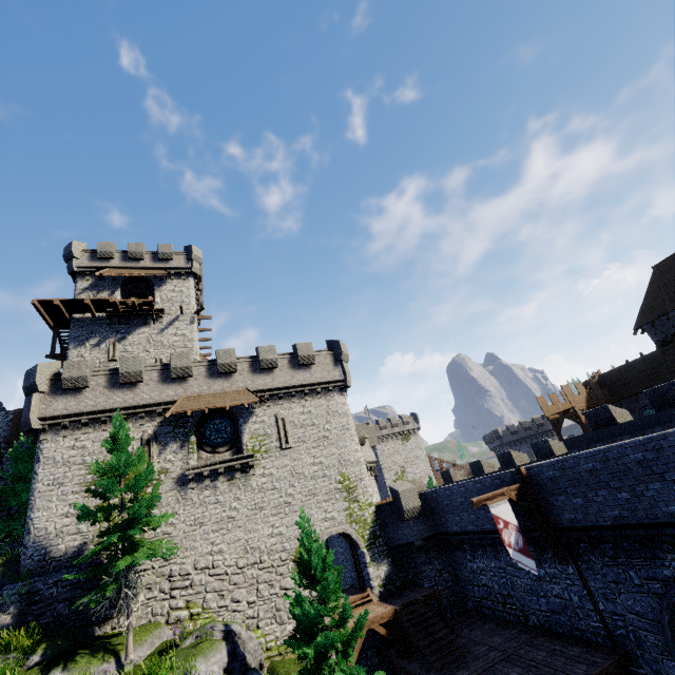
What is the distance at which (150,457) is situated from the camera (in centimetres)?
2067

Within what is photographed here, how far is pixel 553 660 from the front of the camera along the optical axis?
13.7 metres

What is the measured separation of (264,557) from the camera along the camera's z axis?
1991cm

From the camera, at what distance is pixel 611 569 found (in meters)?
13.3

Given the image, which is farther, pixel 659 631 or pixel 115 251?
pixel 115 251

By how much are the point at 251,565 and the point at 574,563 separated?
53.5 feet

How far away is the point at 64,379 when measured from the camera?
20672 mm

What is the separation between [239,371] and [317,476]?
9.27 metres

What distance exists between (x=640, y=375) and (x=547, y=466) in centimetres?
2710

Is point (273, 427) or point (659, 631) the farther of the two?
point (273, 427)

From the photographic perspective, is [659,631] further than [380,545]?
No

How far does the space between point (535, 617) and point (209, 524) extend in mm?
17851

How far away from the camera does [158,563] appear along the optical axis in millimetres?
18109

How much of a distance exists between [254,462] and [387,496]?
4117cm

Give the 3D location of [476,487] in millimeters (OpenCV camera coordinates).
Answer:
(7808, 8461, 19000)

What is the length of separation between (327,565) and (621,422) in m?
15.2

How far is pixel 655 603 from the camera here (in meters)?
12.1

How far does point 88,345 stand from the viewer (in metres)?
28.1

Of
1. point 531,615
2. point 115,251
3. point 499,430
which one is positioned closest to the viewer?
point 531,615

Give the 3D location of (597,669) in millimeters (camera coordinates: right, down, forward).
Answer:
(9551, 12185, 12398)

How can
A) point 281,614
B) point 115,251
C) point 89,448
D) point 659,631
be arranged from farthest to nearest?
point 115,251
point 89,448
point 281,614
point 659,631

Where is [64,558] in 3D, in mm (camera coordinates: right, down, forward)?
(-14036, 11375, 17375)

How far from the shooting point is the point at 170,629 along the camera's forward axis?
1661 cm
